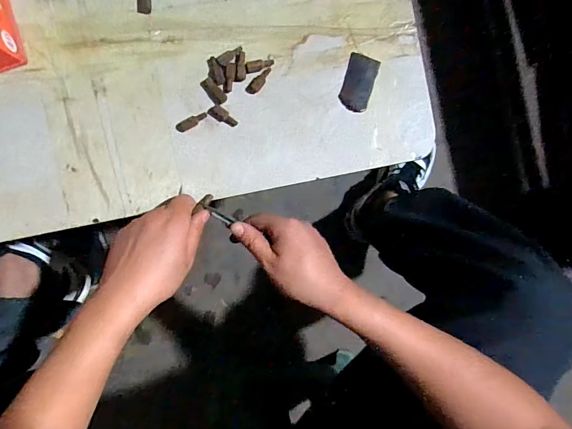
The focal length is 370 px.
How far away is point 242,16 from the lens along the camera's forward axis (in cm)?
40.3

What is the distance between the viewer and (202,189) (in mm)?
407

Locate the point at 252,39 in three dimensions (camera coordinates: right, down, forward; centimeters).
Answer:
(-3.6, -18.8, 40.0)

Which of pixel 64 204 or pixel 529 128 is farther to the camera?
pixel 529 128

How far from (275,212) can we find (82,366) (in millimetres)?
587

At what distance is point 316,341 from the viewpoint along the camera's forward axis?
861mm

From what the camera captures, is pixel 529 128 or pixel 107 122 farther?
pixel 529 128

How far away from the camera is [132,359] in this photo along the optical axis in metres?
0.831

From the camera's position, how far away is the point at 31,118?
400 mm

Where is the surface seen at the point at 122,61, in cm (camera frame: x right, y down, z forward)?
(-17.5, -16.4, 40.0)

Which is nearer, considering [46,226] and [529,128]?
[46,226]

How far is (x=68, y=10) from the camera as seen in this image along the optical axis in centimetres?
40.0

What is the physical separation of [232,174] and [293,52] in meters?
0.146

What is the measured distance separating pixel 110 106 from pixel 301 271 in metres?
0.267

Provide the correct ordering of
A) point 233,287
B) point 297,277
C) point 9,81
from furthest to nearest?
point 233,287 > point 9,81 > point 297,277

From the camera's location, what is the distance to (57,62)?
39.8 centimetres

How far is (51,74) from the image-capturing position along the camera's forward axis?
0.398m

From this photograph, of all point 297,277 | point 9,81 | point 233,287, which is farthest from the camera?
point 233,287

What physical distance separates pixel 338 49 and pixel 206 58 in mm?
143

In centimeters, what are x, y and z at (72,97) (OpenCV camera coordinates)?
(-22.9, -12.6, 40.0)

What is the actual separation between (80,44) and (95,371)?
0.330 metres

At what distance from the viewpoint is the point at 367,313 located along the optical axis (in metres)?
0.347

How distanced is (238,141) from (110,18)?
0.188m
